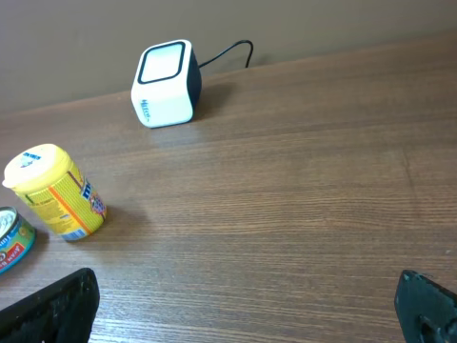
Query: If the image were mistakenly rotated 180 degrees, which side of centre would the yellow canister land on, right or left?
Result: right
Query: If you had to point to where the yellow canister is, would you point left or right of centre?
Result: left
